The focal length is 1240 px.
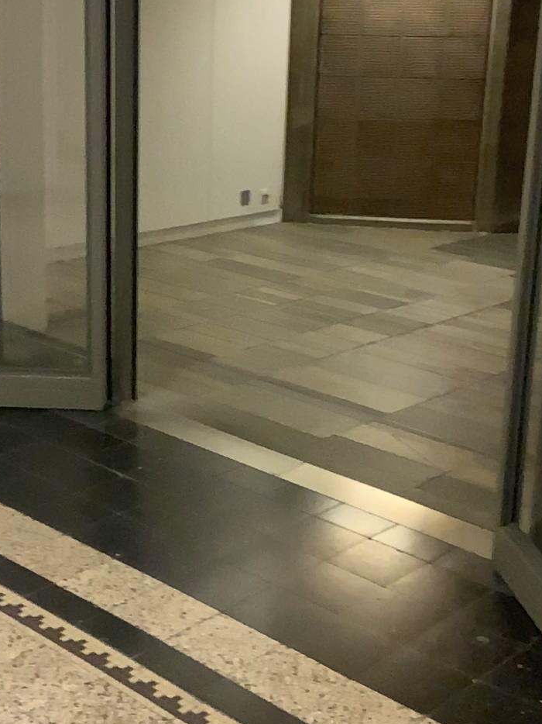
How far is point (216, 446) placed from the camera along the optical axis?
161 inches

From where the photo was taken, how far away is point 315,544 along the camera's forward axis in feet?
11.3

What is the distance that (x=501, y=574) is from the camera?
3203 millimetres

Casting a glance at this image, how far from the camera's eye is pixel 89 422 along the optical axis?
4235 millimetres

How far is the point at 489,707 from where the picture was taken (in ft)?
8.96

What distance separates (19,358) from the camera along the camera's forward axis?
472 centimetres

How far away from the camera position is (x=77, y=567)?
325 cm

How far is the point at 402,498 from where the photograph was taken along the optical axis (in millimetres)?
3774
